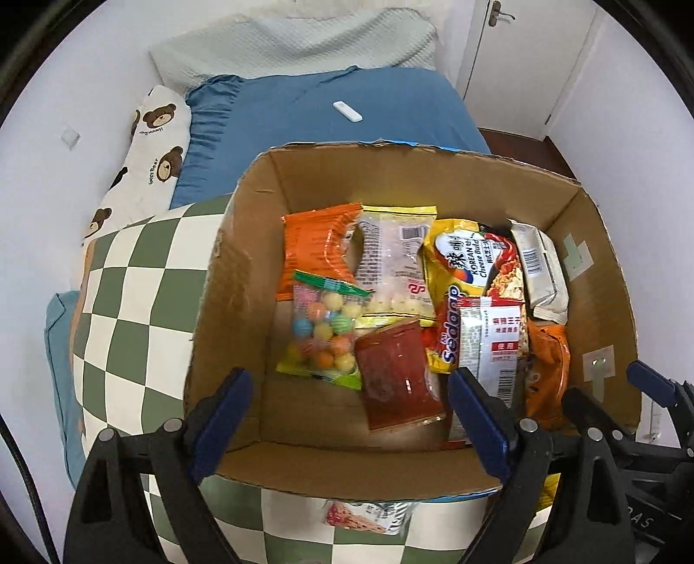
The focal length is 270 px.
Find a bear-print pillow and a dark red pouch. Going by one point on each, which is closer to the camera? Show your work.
Bear-print pillow: pixel (151, 148), depth ≈ 70.2 cm
Dark red pouch: pixel (397, 382), depth ≈ 19.8 cm
Depths: 19.8 < 70.2
Answer: dark red pouch
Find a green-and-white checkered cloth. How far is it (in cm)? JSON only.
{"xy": [129, 278], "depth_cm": 26.5}
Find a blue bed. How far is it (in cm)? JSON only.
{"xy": [329, 113], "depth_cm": 83.1}
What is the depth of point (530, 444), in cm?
5.5
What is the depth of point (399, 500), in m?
0.102
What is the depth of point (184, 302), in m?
0.251
